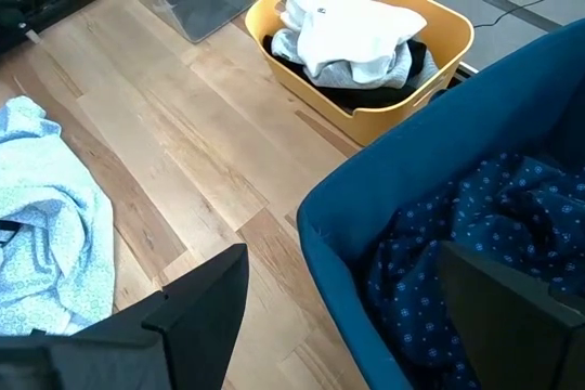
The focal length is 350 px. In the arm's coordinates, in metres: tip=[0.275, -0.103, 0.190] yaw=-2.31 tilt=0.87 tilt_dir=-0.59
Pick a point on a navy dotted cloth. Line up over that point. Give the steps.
Navy dotted cloth: at (525, 229)
Going straight down, the gripper lands at: (365, 316)
Gap right in the image ~ 0.102 m
Gap up in the image ~ 0.050 m
Image right, in the arm's axes = (cos(yaw), sin(yaw)) = (cos(-2.31), sin(-2.31)) = (-0.674, -0.739)
Image up, in the arm's axes = (-sin(yaw), cos(yaw)) = (0.739, -0.674)
Move = gap right * image right + gap up * image up = 0.102 * (-0.674, -0.739) + 0.050 * (0.739, -0.674) = (-0.032, -0.109) m
Goal = tip + move = (0.275, -0.103) + (-0.032, -0.109) = (0.243, -0.212) m
Length of the move = sqrt((-0.032)**2 + (-0.109)**2) = 0.114 m
Lined up before the move (within 0.02 m)? 0.114 >= 0.02, so no
